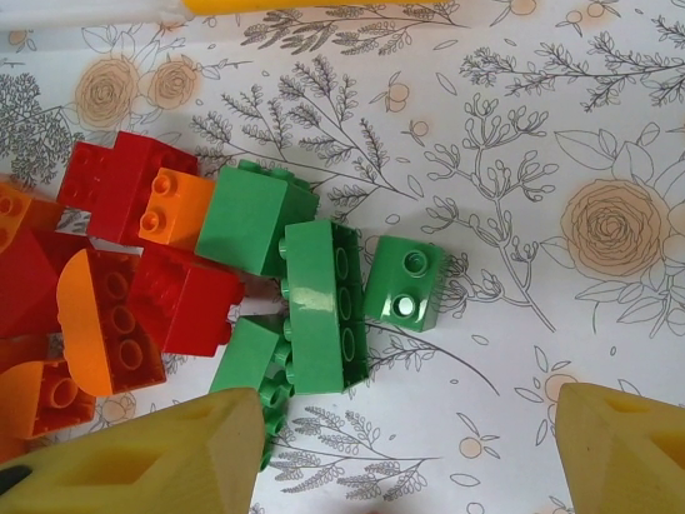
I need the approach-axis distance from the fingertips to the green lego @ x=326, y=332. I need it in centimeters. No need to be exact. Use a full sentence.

Looking down the gripper's axis, the fingertips are behind the green lego @ x=326, y=332 by 8 cm.

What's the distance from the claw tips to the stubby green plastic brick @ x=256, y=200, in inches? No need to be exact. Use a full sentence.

The stubby green plastic brick @ x=256, y=200 is located 5 in from the end effector's fingertips.

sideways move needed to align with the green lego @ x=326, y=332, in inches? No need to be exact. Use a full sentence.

The side-to-side move that centers the gripper on the green lego @ x=326, y=332 is 1 in left.

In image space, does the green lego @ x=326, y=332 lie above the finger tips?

Yes.

